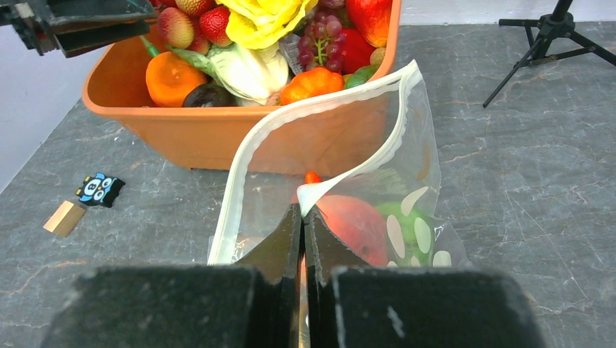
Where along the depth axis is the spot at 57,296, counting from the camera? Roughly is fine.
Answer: 44 centimetres
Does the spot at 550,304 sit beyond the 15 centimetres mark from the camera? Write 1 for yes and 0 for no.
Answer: 1
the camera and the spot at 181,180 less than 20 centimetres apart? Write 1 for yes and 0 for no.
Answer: 0
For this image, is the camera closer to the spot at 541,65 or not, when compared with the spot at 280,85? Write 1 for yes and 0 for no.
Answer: 0
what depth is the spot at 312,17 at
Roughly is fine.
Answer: 39 centimetres
